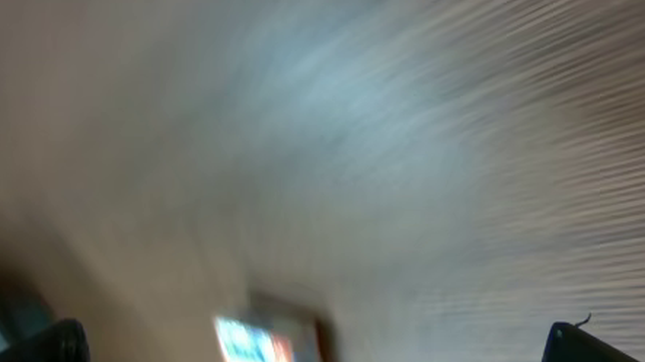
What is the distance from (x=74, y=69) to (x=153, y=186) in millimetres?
97

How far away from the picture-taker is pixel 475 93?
15.8 cm

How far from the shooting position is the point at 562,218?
154mm

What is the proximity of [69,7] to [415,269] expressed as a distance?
259 mm

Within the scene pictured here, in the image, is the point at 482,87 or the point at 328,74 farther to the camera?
the point at 328,74

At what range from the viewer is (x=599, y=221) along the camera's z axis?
0.148 metres

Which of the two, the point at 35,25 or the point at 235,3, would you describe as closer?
the point at 235,3

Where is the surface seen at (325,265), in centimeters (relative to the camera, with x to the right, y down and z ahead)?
(0.1, 4.0, 22.4)

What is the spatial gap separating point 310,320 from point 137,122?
15.3 cm

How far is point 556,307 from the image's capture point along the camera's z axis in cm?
16.4

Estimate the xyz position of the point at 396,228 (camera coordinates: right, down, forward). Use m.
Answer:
(0.030, 0.019, 0.194)

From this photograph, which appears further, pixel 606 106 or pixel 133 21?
pixel 133 21

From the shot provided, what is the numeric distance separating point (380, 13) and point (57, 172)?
30.6 cm

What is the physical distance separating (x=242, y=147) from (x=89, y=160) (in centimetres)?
15.7

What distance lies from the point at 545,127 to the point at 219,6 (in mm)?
147

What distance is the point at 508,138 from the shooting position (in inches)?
6.14

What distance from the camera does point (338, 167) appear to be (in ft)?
0.660

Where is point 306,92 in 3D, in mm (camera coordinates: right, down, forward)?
(-7, -37, 199)

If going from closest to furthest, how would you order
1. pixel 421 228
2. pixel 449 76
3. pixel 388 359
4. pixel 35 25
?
pixel 449 76 → pixel 421 228 → pixel 388 359 → pixel 35 25

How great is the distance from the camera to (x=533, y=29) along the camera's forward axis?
14.2 centimetres

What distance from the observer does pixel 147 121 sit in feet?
0.895

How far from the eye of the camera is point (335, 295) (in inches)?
8.90

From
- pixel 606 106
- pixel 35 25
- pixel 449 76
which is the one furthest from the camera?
pixel 35 25
